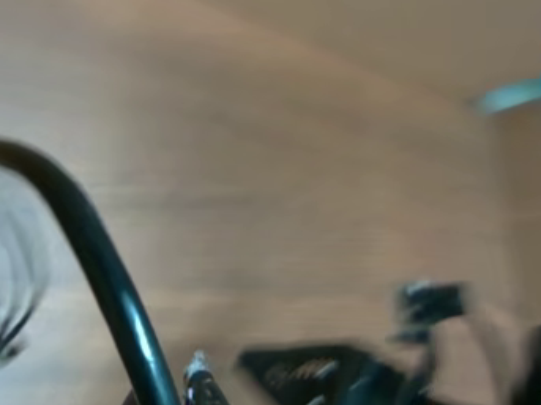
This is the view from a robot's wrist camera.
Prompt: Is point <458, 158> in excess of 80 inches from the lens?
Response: No.

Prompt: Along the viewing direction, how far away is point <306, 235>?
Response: About 676 millimetres.

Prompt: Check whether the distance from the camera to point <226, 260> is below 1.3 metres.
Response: Yes.

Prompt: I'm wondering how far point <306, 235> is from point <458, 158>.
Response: About 414 millimetres.

